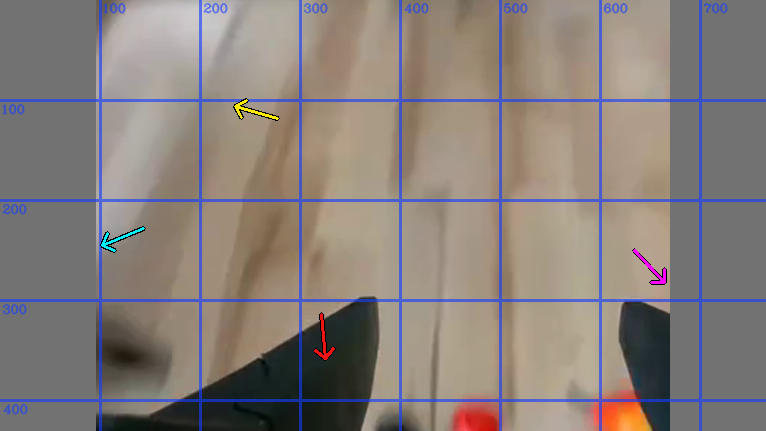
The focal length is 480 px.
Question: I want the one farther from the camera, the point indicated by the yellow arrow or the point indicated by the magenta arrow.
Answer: point indicated by the yellow arrow

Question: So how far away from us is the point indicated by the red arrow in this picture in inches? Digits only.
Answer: 3.0

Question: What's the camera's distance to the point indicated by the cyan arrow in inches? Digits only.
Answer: 14.2

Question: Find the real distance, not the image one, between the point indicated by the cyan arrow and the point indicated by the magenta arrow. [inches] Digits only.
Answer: 14.8

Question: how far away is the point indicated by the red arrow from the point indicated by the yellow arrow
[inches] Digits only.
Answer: 14.9

